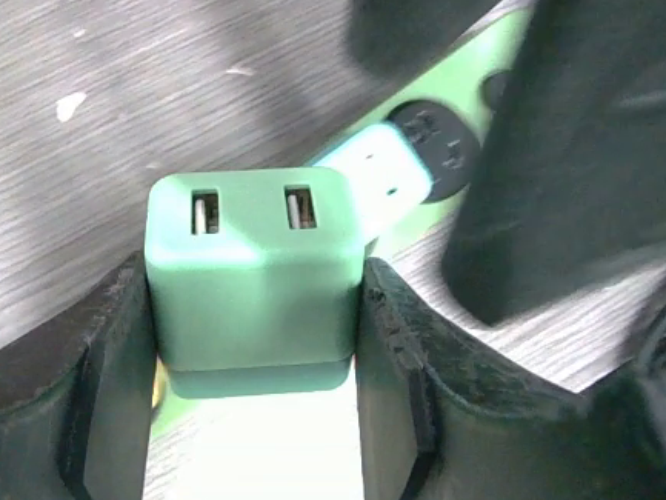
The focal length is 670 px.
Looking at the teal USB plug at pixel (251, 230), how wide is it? 4 cm.
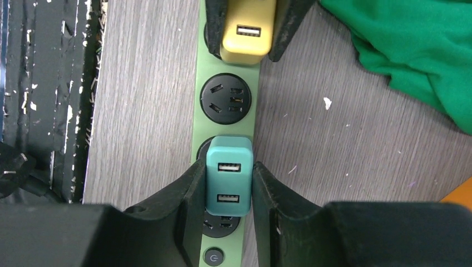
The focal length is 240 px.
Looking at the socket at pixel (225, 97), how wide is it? 4 cm.
